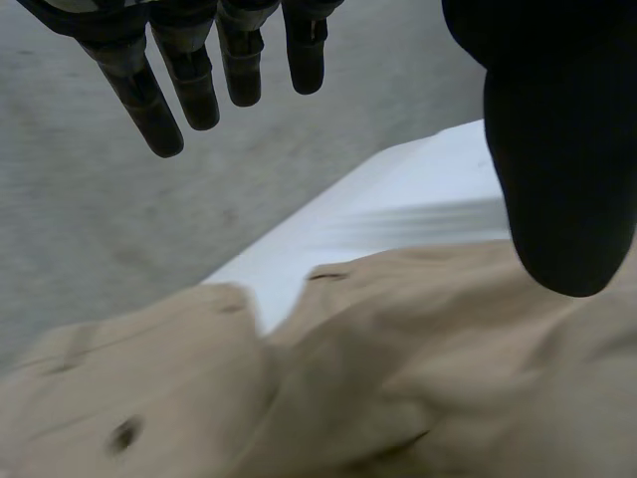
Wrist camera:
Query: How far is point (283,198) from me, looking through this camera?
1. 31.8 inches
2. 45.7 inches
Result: 1.
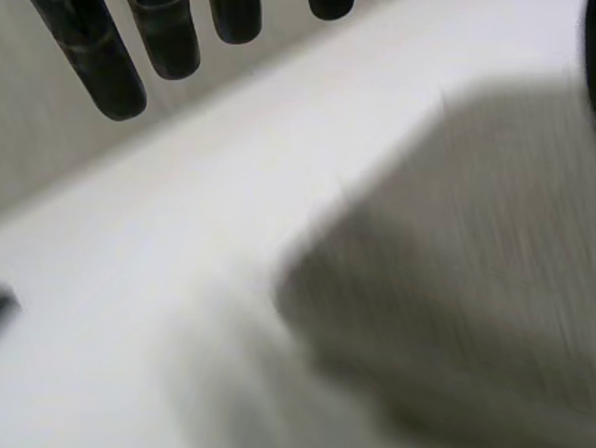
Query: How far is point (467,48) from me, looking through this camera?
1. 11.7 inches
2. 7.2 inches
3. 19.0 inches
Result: 3.
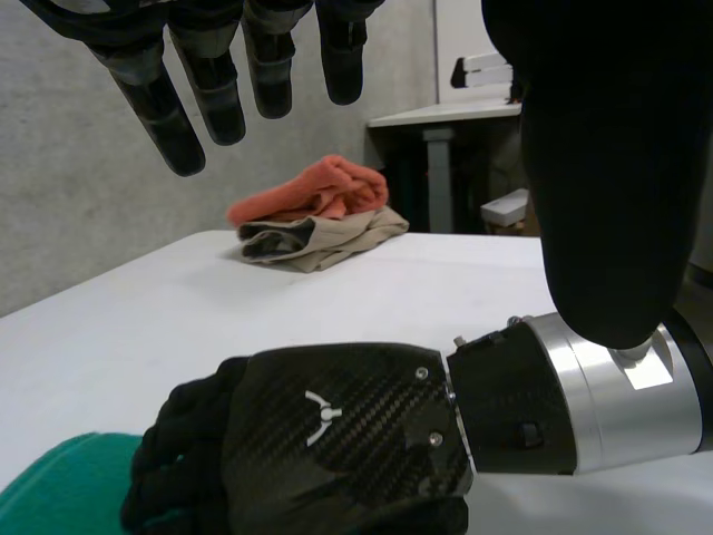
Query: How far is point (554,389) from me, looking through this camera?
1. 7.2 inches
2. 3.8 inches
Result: 1.
